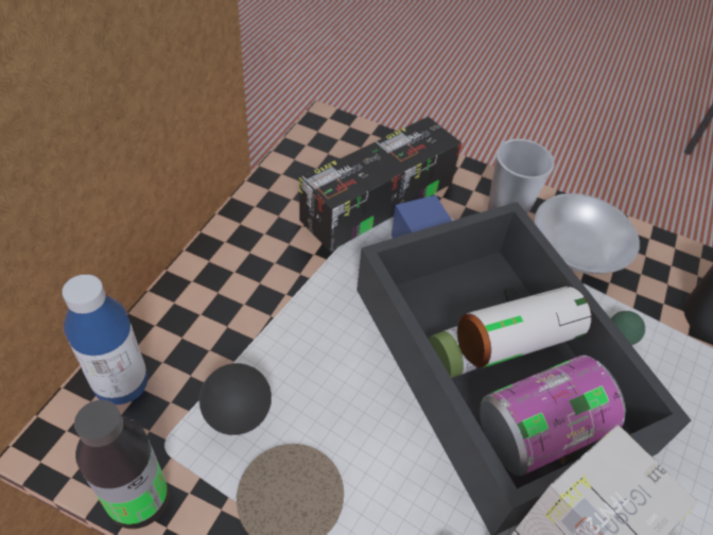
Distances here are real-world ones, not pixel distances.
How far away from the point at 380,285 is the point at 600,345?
0.774 feet

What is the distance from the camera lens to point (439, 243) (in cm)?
73.5

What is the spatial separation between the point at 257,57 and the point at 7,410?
6.588 ft

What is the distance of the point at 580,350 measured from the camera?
0.705 m

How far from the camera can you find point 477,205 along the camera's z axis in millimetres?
861

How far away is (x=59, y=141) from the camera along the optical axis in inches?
28.28

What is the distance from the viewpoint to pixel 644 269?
0.810 m

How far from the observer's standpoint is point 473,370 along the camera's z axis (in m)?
0.697

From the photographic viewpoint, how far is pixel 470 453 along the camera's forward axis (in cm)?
58.3

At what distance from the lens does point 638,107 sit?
2555 mm

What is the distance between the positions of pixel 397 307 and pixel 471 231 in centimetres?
15.1

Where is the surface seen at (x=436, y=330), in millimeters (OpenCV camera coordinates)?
(89, 70, 726)

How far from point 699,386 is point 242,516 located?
19.63 inches

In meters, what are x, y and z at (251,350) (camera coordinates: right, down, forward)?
(-0.109, 0.087, 0.699)

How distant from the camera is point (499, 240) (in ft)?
2.575

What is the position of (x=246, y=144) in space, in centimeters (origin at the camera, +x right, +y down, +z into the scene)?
(-18.3, -20.6, 112.0)

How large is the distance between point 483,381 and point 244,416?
25.1cm
